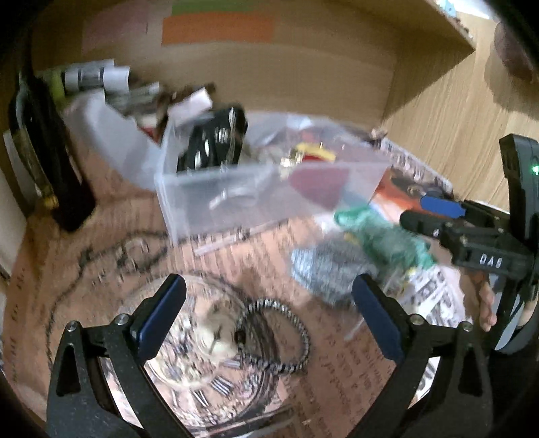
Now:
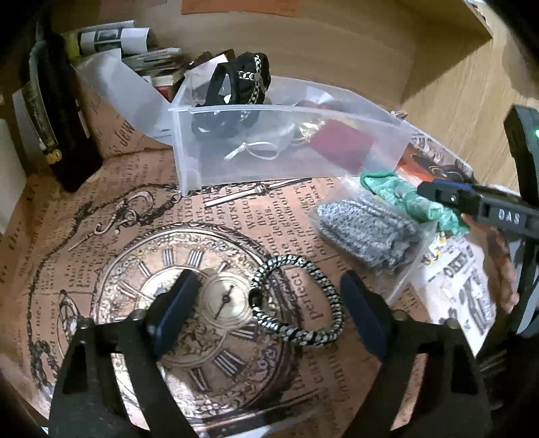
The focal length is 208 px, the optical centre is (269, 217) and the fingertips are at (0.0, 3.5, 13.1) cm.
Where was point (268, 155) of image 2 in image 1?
[248, 202]
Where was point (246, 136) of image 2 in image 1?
[227, 185]
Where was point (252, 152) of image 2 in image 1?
[233, 201]
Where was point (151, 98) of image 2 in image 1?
[137, 144]
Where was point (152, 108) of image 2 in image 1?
[139, 153]
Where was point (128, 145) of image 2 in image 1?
[120, 189]
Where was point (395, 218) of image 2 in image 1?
[358, 264]
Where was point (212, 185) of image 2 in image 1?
[199, 233]
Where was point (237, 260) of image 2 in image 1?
[223, 304]
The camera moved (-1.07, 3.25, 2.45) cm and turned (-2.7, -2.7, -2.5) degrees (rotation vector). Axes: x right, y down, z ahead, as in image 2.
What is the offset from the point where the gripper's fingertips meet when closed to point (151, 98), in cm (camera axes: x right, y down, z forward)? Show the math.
Same point in image 1: (137, 144)
Lens distortion: too large to triangulate
Depth ≈ 21.5 cm
Right of the camera ≈ -16.2 cm
Down from the camera ≈ -16.3 cm
Offset = (right, down, depth) - fingertips = (-16.2, -16.3, 21.5) - (0.0, 3.5, 13.1) = (-16.2, -19.8, 8.4) cm
Would closing now pinch that exact spot? no
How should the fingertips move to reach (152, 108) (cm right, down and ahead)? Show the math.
Same point in image 1: (139, 153)
Lens distortion: too large to triangulate
Depth ≈ 22.1 cm
Right of the camera ≈ -16.1 cm
Down from the camera ≈ -15.0 cm
Offset = (right, down, depth) - fingertips = (-16.1, -15.0, 22.1) - (0.0, 3.5, 13.1) = (-16.1, -18.5, 9.0) cm
Would closing now pinch that exact spot? no
